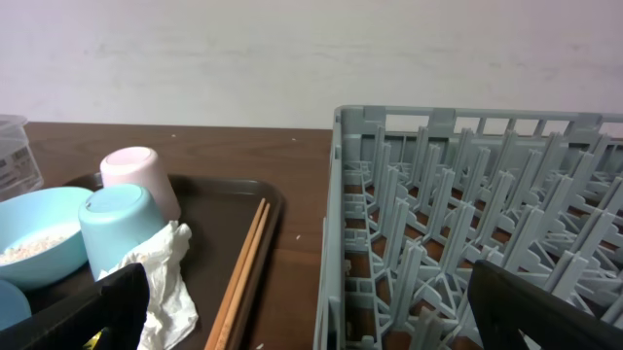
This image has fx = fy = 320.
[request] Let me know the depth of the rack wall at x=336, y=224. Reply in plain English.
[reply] Maybe 8.4 inches.
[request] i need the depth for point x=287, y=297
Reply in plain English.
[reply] Depth: 11.1 inches.
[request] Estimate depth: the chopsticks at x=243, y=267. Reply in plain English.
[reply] I'd say 11.8 inches.
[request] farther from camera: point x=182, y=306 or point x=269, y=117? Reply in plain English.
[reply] It's point x=269, y=117.
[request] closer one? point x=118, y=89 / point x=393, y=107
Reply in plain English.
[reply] Point x=393, y=107.
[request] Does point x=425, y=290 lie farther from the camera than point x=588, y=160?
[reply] No
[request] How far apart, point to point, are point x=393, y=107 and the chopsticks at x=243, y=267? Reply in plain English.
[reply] About 10.8 inches apart.
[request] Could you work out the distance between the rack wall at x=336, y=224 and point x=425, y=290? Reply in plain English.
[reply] Roughly 4.5 inches in a straight line.
